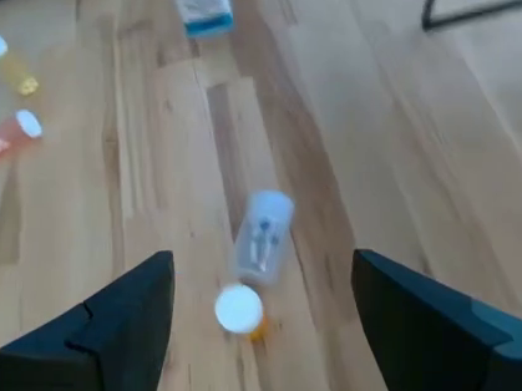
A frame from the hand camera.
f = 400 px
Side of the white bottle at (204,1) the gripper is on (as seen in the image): right
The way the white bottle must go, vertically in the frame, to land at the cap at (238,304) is down.
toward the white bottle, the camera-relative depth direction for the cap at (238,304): farther
